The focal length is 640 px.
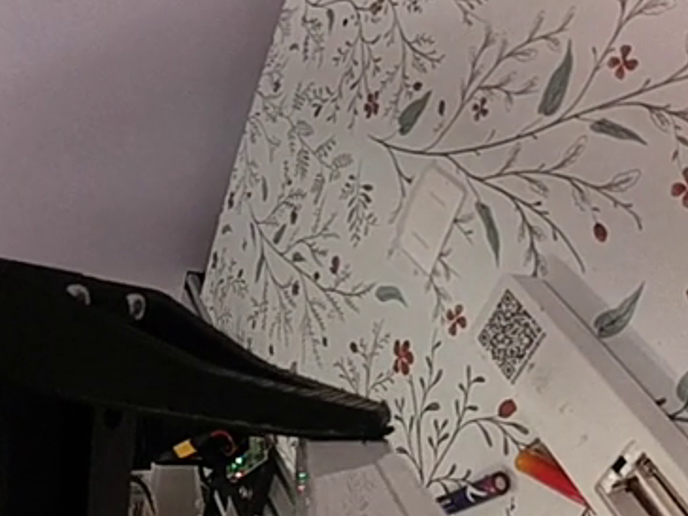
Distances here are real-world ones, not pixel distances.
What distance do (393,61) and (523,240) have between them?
0.169 meters

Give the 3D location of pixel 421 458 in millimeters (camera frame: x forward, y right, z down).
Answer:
(308, 38, 100)

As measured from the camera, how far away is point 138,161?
63.3cm

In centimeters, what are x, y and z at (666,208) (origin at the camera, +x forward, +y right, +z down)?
(20.6, 11.3, -1.8)

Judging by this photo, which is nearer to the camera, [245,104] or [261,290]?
[261,290]

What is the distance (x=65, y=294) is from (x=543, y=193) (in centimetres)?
20.7

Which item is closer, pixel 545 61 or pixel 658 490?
pixel 658 490

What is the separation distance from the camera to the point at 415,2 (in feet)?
1.222

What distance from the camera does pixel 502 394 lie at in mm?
266

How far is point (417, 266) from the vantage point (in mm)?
334

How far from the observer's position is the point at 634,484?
7.44 inches

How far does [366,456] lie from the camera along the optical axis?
0.109m

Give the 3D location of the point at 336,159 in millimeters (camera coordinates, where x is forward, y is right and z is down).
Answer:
(430, -5, -66)

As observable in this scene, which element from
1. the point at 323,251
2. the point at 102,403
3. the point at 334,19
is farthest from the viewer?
the point at 334,19

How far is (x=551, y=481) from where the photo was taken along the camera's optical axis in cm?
22.3

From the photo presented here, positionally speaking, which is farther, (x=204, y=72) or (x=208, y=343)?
(x=204, y=72)

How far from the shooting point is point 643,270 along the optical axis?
0.212 meters

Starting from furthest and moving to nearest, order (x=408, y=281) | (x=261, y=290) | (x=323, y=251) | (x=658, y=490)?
(x=261, y=290), (x=323, y=251), (x=408, y=281), (x=658, y=490)

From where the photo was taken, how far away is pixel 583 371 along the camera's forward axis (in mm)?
204

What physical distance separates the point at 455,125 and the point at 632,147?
11.4cm

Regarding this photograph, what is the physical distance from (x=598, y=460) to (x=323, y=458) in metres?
0.126

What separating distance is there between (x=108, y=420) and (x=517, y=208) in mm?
192

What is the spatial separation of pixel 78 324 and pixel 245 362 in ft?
0.130
